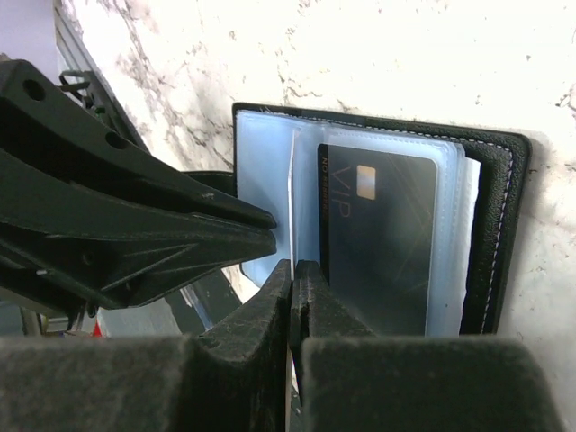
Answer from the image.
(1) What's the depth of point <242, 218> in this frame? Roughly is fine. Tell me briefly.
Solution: It's 189 mm away.
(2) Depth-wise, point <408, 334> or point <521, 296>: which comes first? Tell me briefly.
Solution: The nearer one is point <521, 296>.
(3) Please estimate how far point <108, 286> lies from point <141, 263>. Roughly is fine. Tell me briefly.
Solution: Roughly 18 mm in a straight line.
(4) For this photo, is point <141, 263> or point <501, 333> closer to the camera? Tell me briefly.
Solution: That would be point <501, 333>.
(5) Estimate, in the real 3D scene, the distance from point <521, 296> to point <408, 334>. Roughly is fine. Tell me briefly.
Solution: I'd say 43 mm.
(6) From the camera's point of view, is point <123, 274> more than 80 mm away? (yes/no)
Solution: Yes.
